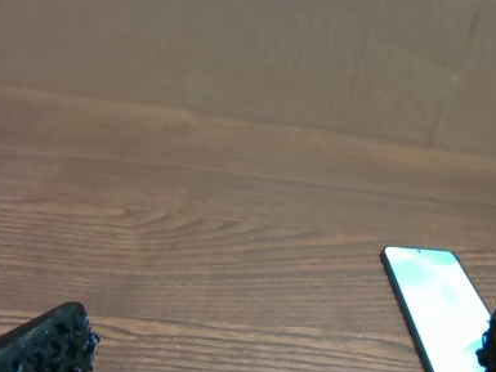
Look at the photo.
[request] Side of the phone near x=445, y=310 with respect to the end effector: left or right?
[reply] right
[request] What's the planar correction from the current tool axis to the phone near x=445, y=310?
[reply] 12.1 cm to the right, 17.3 cm down
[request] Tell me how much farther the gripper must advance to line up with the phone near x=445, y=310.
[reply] 18.6 cm
